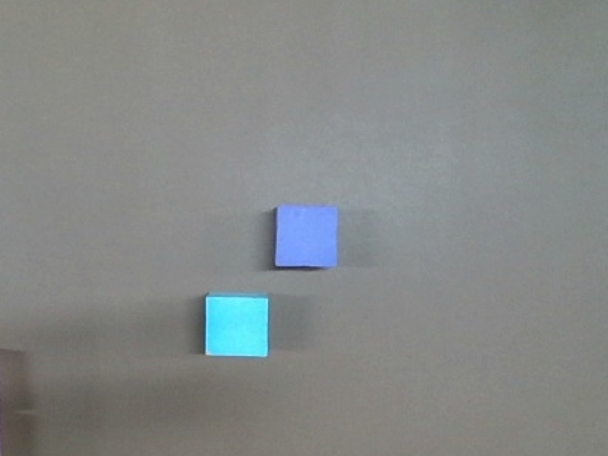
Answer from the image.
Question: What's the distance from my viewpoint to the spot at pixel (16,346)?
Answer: Close to 23.1 in.

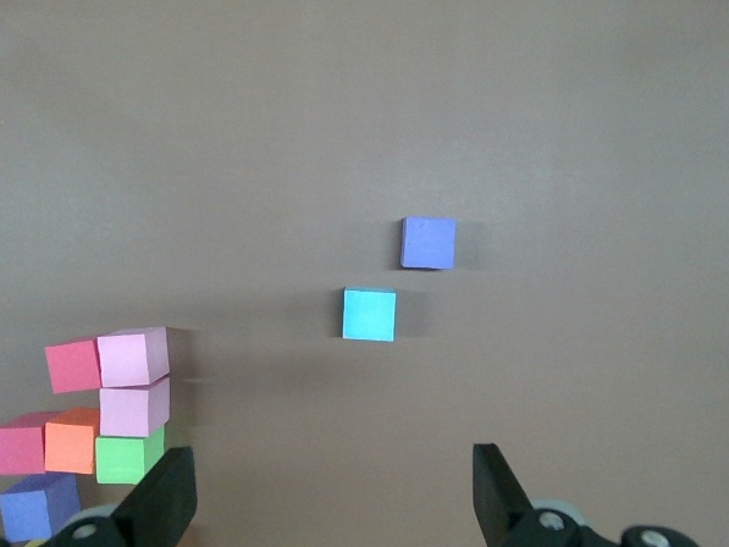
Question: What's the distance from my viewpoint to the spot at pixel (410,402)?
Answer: Close to 24.7 in.

